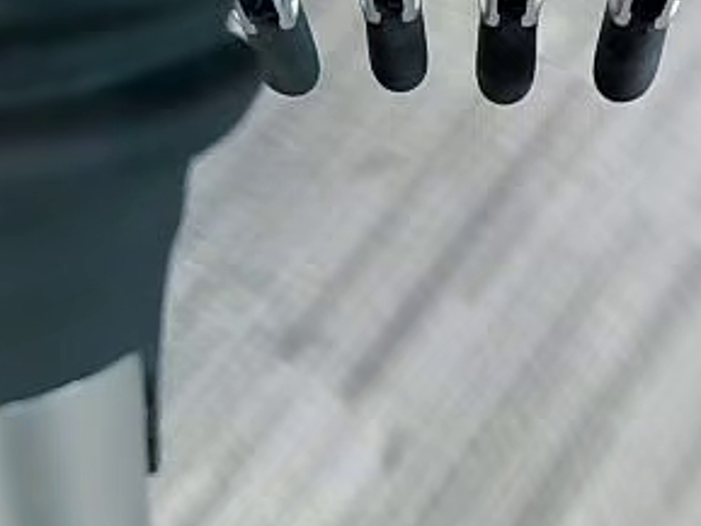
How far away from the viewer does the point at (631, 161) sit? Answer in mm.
About 645 mm
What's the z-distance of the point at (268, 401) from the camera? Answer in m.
About 0.652 m
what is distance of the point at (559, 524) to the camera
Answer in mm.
About 596 mm
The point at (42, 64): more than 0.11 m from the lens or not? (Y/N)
N
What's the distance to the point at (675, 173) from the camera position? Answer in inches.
About 25.1 in
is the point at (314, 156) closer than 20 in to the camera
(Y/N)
N
